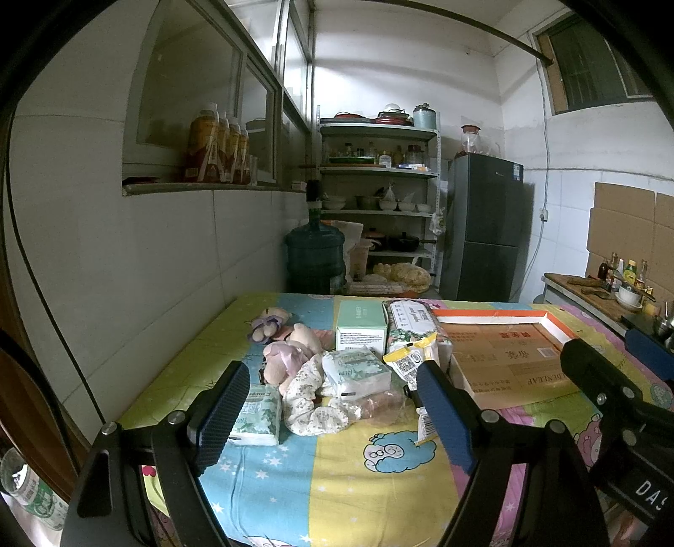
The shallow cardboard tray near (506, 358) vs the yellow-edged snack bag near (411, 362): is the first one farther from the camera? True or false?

true

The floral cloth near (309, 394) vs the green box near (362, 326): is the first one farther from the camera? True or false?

false

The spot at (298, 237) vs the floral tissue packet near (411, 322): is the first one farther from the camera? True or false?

true

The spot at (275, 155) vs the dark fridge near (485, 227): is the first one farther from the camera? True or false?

false

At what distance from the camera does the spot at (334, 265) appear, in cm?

114.3 cm

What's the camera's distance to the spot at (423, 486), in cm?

17.3 cm

